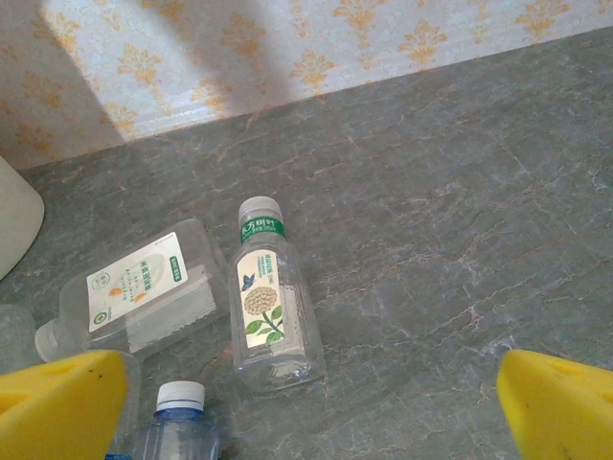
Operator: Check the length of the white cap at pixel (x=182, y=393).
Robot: 3.0 cm
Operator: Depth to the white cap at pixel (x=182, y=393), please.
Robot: 25.7 cm
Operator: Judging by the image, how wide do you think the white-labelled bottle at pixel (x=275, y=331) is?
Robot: 5.7 cm
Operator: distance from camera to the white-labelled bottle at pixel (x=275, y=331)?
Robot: 24.9 cm
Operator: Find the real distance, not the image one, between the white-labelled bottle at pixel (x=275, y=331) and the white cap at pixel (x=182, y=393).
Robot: 8.0 cm
